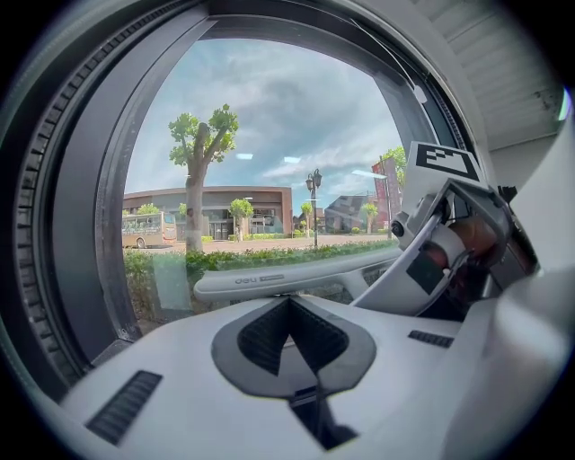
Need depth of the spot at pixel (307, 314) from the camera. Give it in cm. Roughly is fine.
8 cm
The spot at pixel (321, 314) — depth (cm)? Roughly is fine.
7 cm
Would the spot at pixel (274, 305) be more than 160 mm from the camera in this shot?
No
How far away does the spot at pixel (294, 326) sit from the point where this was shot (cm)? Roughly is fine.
10 cm
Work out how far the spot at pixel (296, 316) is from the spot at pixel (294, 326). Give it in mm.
13 mm
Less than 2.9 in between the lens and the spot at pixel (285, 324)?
No
